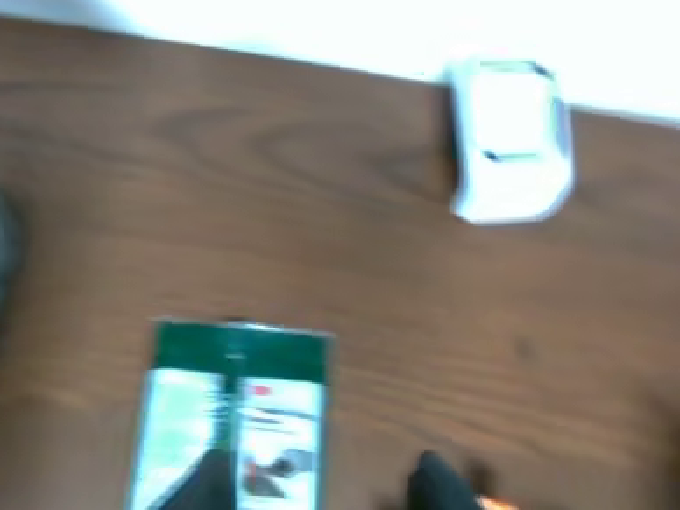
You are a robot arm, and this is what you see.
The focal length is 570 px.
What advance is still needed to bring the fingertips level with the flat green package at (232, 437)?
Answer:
25.6 cm.
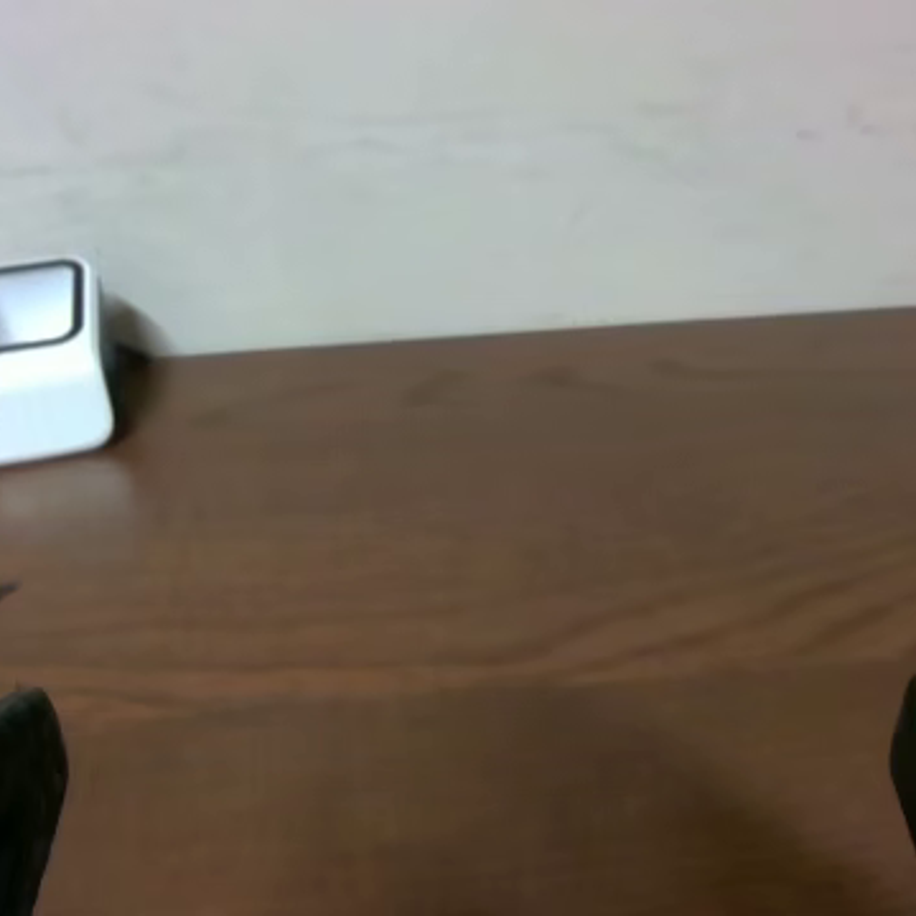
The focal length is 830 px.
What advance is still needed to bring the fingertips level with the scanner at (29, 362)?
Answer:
36.6 cm.
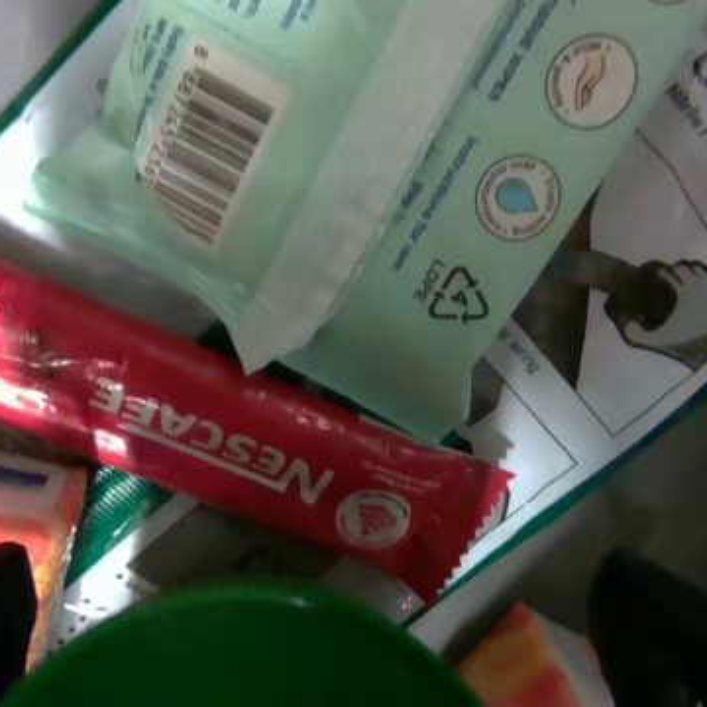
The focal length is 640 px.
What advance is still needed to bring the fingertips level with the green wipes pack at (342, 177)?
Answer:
3.2 cm.
